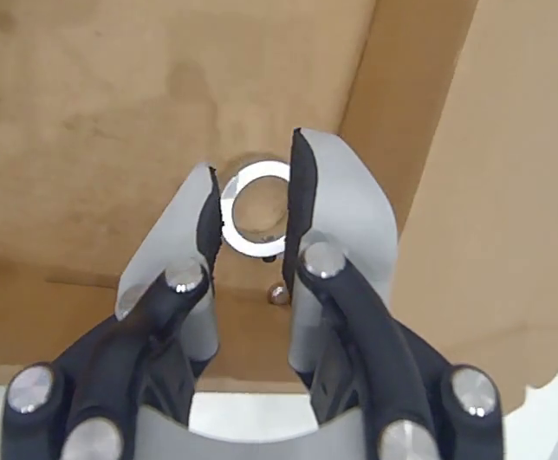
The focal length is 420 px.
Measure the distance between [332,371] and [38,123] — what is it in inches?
6.28

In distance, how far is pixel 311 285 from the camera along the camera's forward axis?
8.4 centimetres

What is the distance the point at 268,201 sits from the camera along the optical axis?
0.219m

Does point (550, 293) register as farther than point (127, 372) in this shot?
Yes

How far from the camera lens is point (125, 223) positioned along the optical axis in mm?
198

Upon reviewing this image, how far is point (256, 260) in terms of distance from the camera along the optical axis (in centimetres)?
22.9

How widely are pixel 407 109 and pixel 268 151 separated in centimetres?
7.0

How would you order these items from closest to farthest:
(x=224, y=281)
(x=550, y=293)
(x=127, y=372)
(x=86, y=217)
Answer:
(x=127, y=372)
(x=86, y=217)
(x=224, y=281)
(x=550, y=293)

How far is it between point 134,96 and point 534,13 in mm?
179

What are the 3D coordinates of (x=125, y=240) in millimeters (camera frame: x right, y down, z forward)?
(-75, 5, 201)

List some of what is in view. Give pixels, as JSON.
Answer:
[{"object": "metal ring", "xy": [259, 167]}]

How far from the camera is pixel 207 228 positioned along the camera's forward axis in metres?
0.104

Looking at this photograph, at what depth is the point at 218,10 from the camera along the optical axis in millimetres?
176

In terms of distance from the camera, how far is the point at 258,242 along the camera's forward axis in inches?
8.37

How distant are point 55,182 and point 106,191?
2.3cm

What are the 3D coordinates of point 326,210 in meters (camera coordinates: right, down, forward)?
(0.011, -0.005, 0.096)

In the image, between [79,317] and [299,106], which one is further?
[299,106]

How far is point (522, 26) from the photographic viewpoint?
0.551 feet
